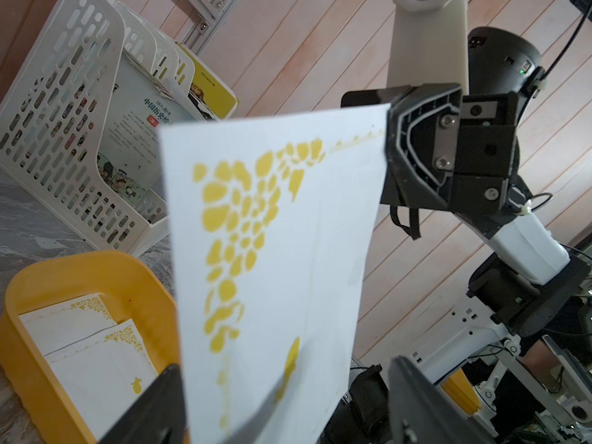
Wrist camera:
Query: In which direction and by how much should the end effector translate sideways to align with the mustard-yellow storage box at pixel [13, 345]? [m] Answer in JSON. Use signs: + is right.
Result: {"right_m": -0.230}
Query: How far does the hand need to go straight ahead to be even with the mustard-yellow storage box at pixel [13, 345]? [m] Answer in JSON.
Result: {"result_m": 0.107}
